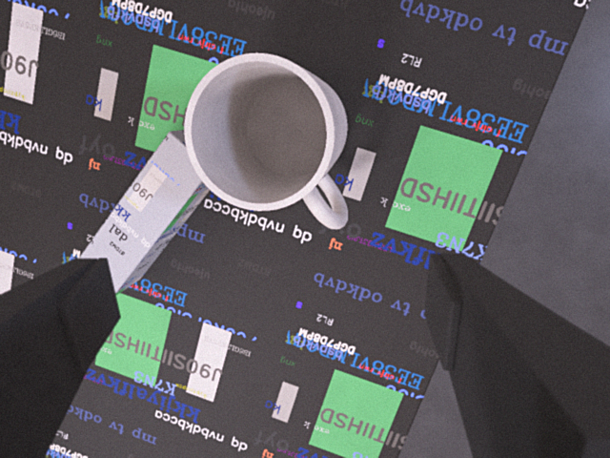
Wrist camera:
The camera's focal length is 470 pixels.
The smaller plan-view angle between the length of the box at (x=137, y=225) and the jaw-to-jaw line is 48°.
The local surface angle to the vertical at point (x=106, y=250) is 90°.
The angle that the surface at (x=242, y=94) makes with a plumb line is 1°.
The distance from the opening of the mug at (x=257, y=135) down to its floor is 10.2 centimeters.
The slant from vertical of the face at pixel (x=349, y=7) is 90°.
